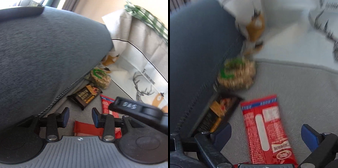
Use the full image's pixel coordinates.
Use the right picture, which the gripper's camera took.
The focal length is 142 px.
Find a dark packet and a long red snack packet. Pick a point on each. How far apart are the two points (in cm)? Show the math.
Dark packet: pixel (218, 111), depth ≈ 24.5 cm
Long red snack packet: pixel (266, 128), depth ≈ 20.8 cm
Difference in the image plane ≈ 8.8 cm
Depth difference = 24.5 - 20.8 = 3.7 cm
Distance = sqrt(difference in the image plane^2 + depth difference^2) = sqrt(8.8^2 + 3.7^2) = 9.5 cm
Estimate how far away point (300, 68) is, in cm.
28.6
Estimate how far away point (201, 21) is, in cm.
24.2
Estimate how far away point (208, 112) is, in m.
0.249
